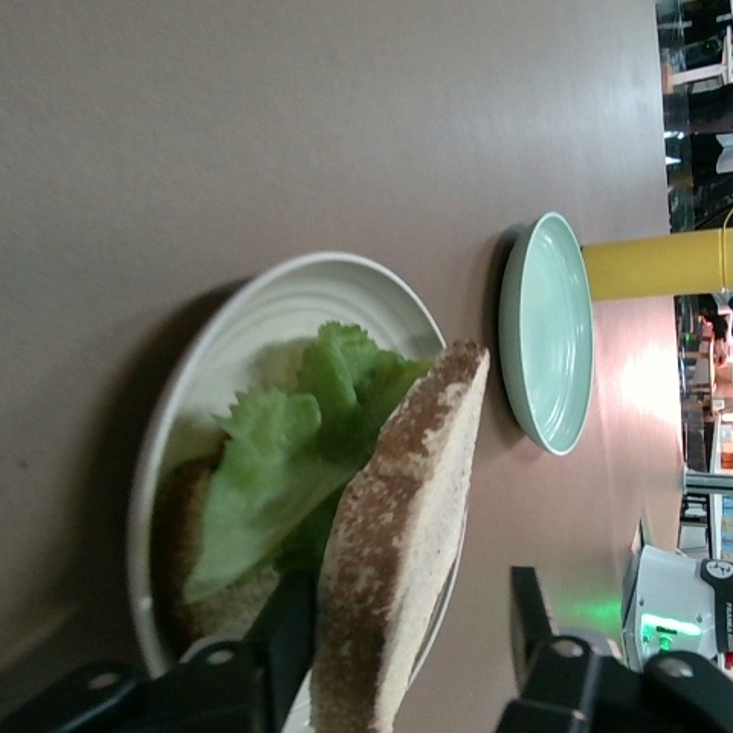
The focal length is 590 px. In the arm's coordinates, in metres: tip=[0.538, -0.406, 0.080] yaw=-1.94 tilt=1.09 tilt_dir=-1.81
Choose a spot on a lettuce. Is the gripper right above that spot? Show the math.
Lettuce: at (297, 446)
Going straight down, the gripper lands at: (414, 596)
Offset right in the picture: about 0.006 m (measured in the arm's xy plane; from this camera angle, the point appears left of the landing spot)
Offset up in the picture: about 0.040 m
Picture right, in the arm's axes = (cos(yaw), sin(yaw)) = (cos(-1.94), sin(-1.94)) = (-0.361, -0.933)
Picture up, in the arm's axes = (-sin(yaw), cos(yaw)) = (0.933, -0.361)
Move = offset right * picture right + offset up * picture up = 0.006 * (-0.361, -0.933) + 0.040 * (0.933, -0.361) = (0.035, -0.020) m
Target = tip + move = (0.538, -0.406) + (0.035, -0.020) = (0.573, -0.426) m
Distance to move = sqrt(0.035^2 + (-0.020)^2) = 0.040 m
Lined up (within 0.02 m)? 0.040 >= 0.02, so no
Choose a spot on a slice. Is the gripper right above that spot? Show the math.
Slice: at (394, 541)
Going straight down, the gripper lands at: (414, 596)
Offset right in the picture: about -0.020 m
Offset up in the picture: about 0.021 m
Picture right, in the arm's axes = (cos(yaw), sin(yaw)) = (cos(-1.94), sin(-1.94)) = (-0.361, -0.933)
Picture up, in the arm's axes = (-sin(yaw), cos(yaw)) = (0.933, -0.361)
Move = offset right * picture right + offset up * picture up = -0.020 * (-0.361, -0.933) + 0.021 * (0.933, -0.361) = (0.027, 0.011) m
Target = tip + move = (0.538, -0.406) + (0.027, 0.011) = (0.565, -0.395) m
Distance to move = sqrt(0.027^2 + 0.011^2) = 0.029 m
Lined up (within 0.02 m)? 0.029 >= 0.02, so no
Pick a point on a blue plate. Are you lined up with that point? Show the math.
Blue plate: at (544, 309)
Going straight down, the gripper lands at: (414, 596)
Offset right in the picture: about 0.364 m
Offset up in the picture: about 0.126 m
Picture right, in the arm's axes = (cos(yaw), sin(yaw)) = (cos(-1.94), sin(-1.94)) = (-0.361, -0.933)
Picture up, in the arm's axes = (-sin(yaw), cos(yaw)) = (0.933, -0.361)
Move = offset right * picture right + offset up * picture up = 0.364 * (-0.361, -0.933) + 0.126 * (0.933, -0.361) = (-0.014, -0.385) m
Target = tip + move = (0.538, -0.406) + (-0.014, -0.385) = (0.524, -0.791) m
Distance to move = sqrt((-0.014)^2 + (-0.385)^2) = 0.385 m
Lined up (within 0.02 m)? 0.385 >= 0.02, so no
